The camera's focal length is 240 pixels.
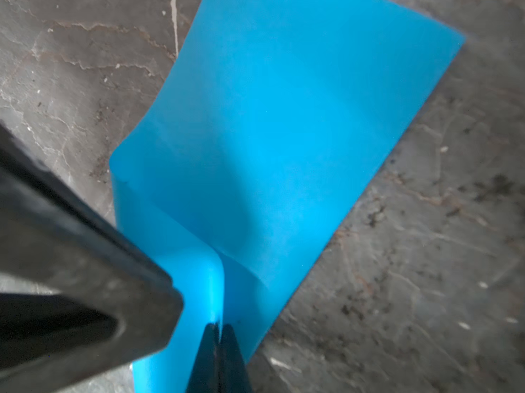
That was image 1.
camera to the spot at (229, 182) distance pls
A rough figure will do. 4 inches.
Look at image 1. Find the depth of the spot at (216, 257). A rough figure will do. 4 inches.
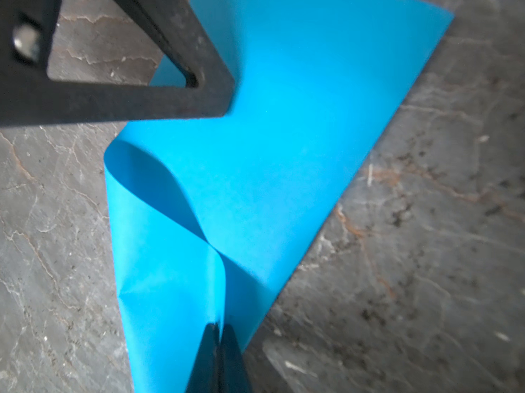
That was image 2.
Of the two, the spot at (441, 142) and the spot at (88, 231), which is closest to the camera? The spot at (441, 142).
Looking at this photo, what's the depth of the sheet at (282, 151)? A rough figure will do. 4 inches.
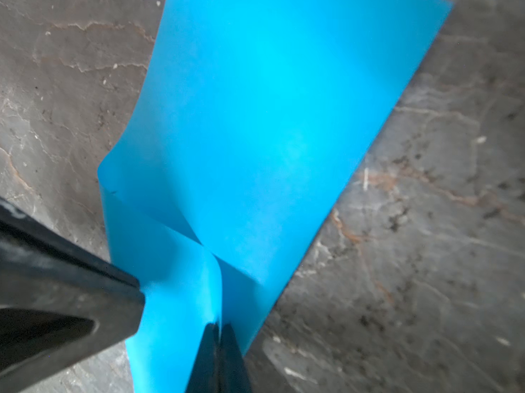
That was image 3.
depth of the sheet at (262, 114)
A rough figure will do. 4 inches.
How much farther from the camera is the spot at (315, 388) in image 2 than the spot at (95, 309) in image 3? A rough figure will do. 1 inch.
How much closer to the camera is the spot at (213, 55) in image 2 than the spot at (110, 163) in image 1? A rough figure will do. 1 inch.
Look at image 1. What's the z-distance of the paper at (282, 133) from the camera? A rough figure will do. 4 inches.
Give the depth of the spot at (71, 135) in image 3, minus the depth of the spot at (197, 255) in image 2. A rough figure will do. 1 inch.
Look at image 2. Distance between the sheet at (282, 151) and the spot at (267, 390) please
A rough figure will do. 3 inches.
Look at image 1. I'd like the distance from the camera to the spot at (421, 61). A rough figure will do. 4 inches.
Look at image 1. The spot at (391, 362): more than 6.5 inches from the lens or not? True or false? False.
